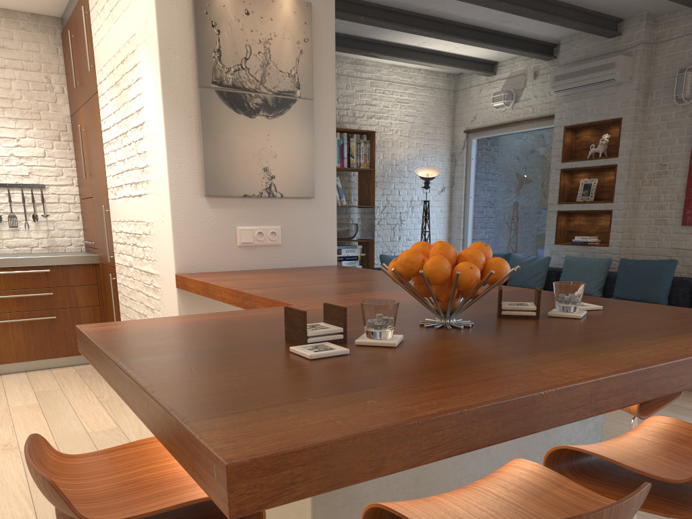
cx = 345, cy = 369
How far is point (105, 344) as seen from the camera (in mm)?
1360

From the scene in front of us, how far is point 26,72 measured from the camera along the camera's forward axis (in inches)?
190

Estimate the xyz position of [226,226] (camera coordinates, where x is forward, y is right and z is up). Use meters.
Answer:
(3.19, -0.65, 0.77)

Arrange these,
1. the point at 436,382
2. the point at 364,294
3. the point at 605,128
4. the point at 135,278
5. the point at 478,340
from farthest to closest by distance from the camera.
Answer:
1. the point at 605,128
2. the point at 135,278
3. the point at 364,294
4. the point at 478,340
5. the point at 436,382

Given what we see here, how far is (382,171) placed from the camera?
7536 mm

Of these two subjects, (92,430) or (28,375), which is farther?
(28,375)

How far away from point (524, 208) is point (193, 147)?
5.30m

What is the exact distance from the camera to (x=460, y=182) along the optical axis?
8.03 m

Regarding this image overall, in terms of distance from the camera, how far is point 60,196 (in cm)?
513

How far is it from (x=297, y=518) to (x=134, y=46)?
2930 millimetres

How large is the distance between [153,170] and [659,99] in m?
4.99

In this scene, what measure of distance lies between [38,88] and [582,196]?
5337 mm

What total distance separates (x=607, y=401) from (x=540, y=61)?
271 inches

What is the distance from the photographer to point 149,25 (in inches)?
114

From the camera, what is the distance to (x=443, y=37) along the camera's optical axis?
5750mm

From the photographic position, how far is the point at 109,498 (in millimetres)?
1185

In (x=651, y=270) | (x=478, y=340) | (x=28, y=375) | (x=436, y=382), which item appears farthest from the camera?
(x=651, y=270)

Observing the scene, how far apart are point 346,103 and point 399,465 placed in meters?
7.06

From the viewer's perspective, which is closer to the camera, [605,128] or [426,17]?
[426,17]

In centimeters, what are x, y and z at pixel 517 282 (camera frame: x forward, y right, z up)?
(665, 194, 98)

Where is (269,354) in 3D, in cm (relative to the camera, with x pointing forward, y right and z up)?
(126, -16, 3)

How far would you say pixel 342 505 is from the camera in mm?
1322

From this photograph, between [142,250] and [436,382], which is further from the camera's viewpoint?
[142,250]
